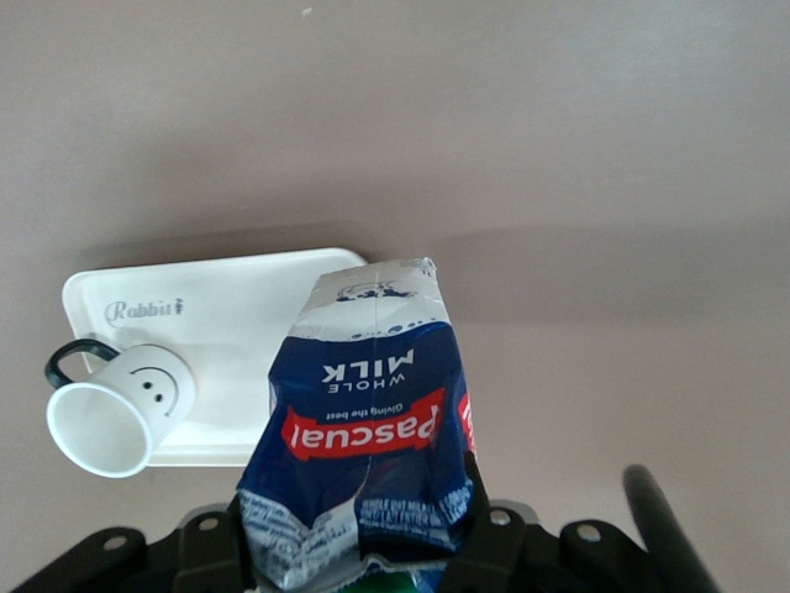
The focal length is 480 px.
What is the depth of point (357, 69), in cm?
36.0
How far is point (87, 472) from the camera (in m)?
0.545
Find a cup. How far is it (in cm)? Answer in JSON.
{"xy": [108, 420], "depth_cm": 43.7}
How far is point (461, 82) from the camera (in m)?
0.353
